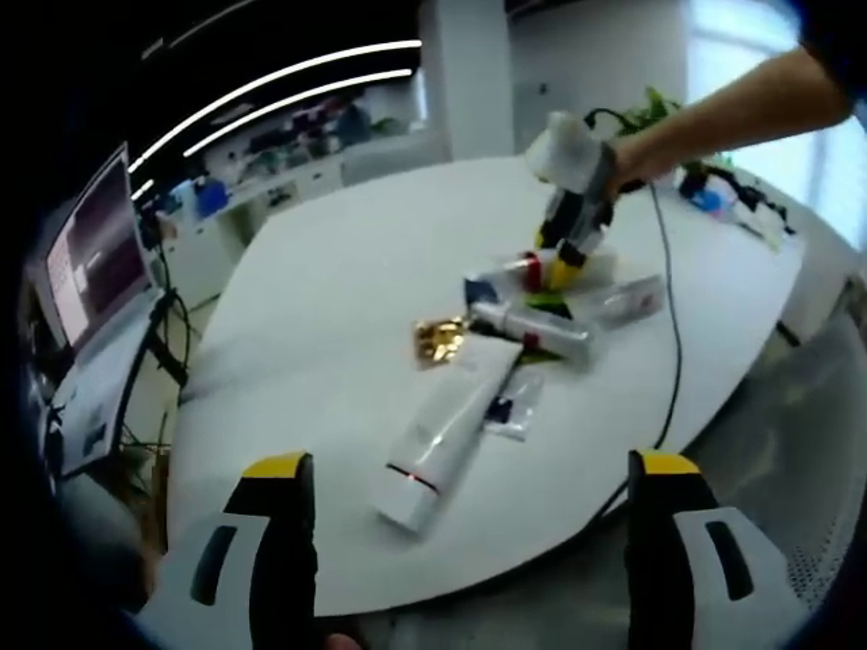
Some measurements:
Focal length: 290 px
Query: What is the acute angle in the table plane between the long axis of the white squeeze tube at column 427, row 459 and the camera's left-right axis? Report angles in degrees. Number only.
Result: 58
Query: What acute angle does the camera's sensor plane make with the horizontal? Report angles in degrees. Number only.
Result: 48
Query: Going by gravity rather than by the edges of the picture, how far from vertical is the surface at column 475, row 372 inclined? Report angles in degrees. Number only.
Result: 82
